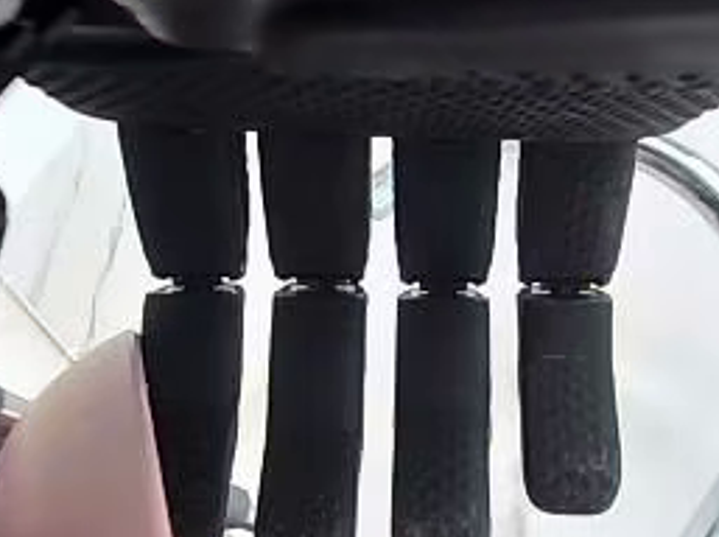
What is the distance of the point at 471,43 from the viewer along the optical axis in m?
0.064

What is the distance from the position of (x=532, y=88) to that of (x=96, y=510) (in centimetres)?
6.6

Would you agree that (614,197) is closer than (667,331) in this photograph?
Yes

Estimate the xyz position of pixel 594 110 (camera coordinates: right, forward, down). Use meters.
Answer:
(0.024, 0.085, -0.016)

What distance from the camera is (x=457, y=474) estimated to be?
12.5 centimetres

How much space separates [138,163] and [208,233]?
0.014 meters

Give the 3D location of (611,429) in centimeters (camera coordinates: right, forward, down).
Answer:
(3.8, 12.5, 2.4)

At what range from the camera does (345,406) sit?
13.2cm

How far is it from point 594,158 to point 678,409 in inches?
15.80

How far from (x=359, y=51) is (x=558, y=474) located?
0.081 m

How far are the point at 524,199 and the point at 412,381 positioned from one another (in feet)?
0.106

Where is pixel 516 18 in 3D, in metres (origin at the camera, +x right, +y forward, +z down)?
(0.012, 0.062, -0.019)

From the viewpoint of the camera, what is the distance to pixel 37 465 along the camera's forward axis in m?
0.107

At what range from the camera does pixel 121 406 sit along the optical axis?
109mm

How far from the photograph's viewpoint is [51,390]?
0.394 ft

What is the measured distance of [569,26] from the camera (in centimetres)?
6.2

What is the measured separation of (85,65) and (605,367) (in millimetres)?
85

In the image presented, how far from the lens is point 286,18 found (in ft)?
0.207

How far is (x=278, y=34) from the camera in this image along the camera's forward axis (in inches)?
2.55

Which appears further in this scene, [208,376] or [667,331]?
[667,331]
